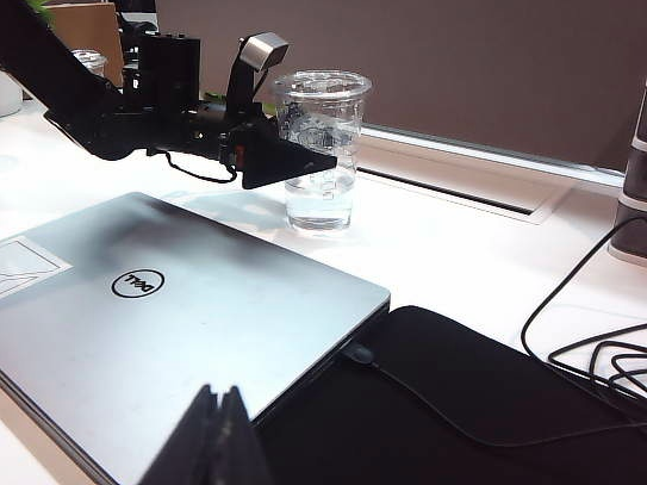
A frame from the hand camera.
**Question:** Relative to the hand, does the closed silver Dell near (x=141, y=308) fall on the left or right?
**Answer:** For the closed silver Dell near (x=141, y=308), it's left.

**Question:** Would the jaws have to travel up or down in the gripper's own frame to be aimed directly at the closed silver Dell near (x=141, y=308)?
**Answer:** Shift down.

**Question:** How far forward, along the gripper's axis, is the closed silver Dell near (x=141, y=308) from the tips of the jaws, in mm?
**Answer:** 229 millimetres ahead.

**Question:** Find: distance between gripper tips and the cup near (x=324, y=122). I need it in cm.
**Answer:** My estimate: 40.2 centimetres.

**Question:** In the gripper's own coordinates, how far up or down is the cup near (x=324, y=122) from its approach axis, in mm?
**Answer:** It's 112 millimetres down.

